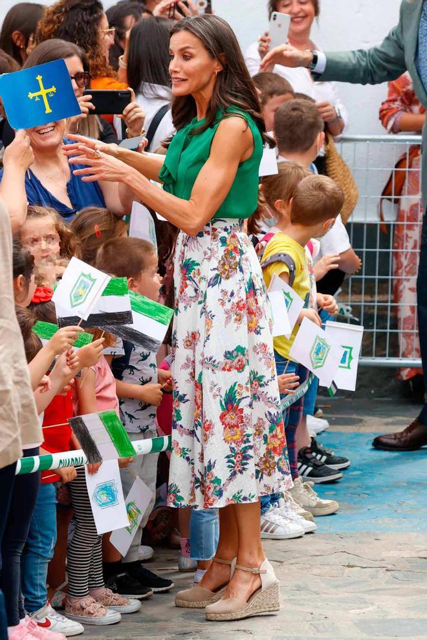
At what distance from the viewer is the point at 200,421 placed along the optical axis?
711 centimetres

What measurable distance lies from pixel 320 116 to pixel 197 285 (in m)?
4.22

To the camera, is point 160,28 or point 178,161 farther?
point 160,28

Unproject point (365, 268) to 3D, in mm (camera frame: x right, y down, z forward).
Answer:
(976, -331, 14117)

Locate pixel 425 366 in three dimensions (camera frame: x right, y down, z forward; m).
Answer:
(1.13, 0.25, 11.72)

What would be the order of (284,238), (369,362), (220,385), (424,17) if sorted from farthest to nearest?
(369,362) → (424,17) → (284,238) → (220,385)

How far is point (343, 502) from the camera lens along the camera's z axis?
33.0 ft

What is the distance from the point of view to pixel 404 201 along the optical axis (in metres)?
13.9

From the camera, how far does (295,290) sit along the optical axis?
30.2ft

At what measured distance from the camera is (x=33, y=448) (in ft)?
20.5

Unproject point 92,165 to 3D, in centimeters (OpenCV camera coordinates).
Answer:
(-37, -48, 679)

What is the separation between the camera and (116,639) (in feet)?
21.9

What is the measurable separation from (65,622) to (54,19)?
14.1 ft

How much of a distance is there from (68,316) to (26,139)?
568mm

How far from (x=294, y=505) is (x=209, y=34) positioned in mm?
3003

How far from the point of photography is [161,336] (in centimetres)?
698

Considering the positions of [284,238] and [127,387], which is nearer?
[127,387]

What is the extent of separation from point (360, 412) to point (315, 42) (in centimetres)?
273

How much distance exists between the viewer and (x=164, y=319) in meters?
7.01

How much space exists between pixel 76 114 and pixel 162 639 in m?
1.71

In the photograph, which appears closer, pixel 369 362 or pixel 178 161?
pixel 178 161

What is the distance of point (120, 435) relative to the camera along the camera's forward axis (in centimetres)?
677

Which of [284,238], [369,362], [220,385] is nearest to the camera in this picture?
[220,385]
